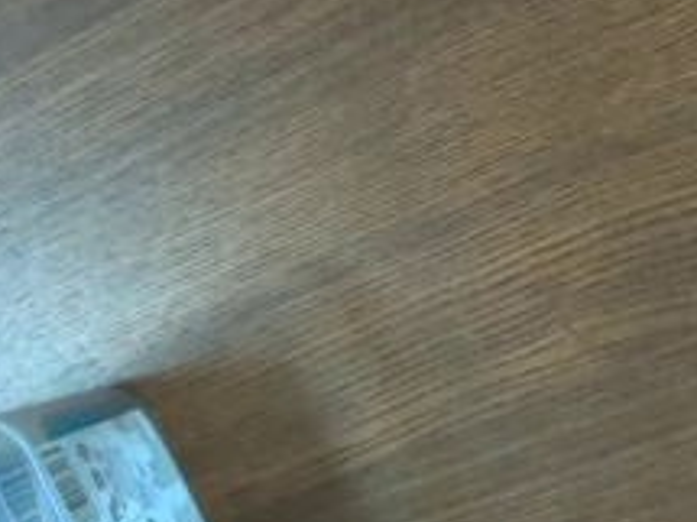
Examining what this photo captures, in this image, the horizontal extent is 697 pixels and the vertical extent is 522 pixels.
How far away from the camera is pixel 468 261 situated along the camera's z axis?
11.39 inches

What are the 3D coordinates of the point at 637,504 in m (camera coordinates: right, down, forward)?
(0.078, 0.066, 0.279)

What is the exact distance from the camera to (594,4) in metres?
0.274

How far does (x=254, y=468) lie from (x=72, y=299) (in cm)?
7.7

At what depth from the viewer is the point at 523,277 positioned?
0.935ft

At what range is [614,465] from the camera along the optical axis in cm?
28.0

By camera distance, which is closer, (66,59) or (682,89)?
(682,89)

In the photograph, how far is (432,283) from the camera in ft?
0.962

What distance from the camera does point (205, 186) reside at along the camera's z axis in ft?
1.028

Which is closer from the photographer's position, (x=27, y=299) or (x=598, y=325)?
(x=598, y=325)

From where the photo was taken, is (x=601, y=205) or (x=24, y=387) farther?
(x=24, y=387)

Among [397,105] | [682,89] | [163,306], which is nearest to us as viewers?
[682,89]

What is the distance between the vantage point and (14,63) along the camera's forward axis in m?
0.331

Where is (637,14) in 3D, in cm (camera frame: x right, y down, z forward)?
(7.6, -6.5, 27.0)

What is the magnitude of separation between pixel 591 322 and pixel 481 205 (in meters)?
0.044

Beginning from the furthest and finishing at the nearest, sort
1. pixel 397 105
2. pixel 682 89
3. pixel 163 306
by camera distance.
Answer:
pixel 163 306 → pixel 397 105 → pixel 682 89

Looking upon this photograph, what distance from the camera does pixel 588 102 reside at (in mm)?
276

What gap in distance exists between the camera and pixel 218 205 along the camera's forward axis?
1.026ft

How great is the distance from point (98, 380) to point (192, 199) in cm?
6.4

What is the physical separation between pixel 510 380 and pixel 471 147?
0.213 feet

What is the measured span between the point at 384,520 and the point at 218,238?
9.5 centimetres

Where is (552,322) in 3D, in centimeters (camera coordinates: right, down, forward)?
(5.6, 1.7, 28.3)

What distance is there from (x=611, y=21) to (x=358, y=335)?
111mm
